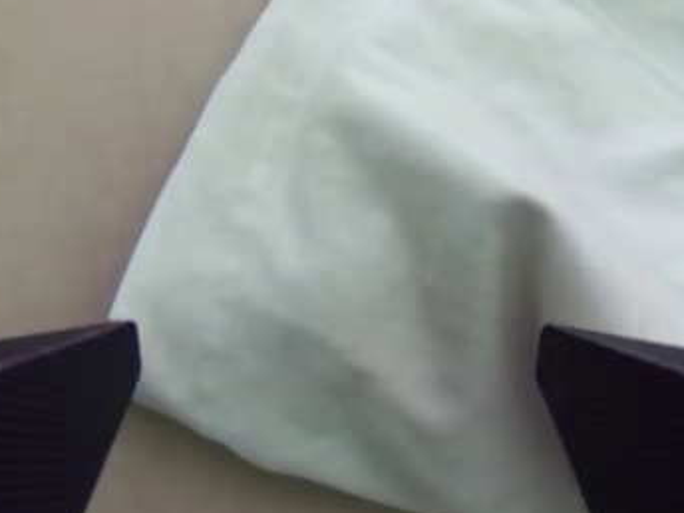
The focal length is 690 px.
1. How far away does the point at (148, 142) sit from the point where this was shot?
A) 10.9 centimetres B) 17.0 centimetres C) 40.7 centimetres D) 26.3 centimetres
B)
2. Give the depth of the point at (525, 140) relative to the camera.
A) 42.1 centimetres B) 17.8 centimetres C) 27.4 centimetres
B)
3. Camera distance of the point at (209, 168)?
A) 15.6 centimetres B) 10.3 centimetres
A)
